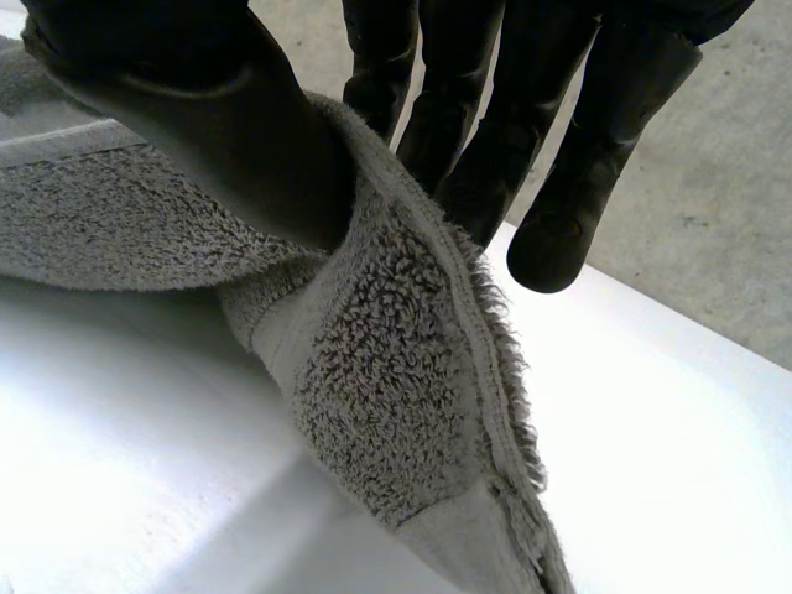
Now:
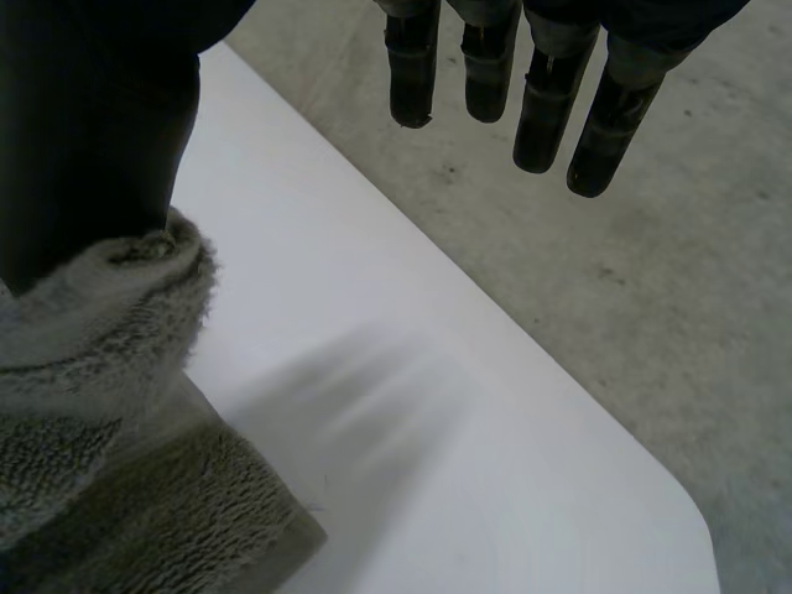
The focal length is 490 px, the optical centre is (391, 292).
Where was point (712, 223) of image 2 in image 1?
[772, 155]
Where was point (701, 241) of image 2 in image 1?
[766, 173]
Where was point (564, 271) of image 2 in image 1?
[652, 228]
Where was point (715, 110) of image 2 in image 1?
[751, 65]
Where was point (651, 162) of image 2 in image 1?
[705, 120]
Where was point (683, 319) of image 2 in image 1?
[768, 240]
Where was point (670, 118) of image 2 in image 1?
[712, 81]
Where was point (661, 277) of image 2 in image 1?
[739, 211]
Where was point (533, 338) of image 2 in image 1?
[638, 290]
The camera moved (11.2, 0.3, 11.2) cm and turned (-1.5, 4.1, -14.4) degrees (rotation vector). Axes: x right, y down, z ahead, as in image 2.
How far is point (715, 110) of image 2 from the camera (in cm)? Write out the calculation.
Match in image 1: (751, 65)
Lens distortion: small
Corrected for the turn = (751, 65) rotated by (1.5, -4.1, 14.4) degrees = (747, 150)
Shift in y = 150 - 110 = 40 px
Pixels from centre = 150 - 292 = -142 px
Depth = (focal length × move down - pixels from centre × move ahead) / shift = (490 × 0.3 - (-142) × 11.2) / 40 = (147 - (-1590.4)) / 40 = 1737.4 / 40 = 43.4 cm
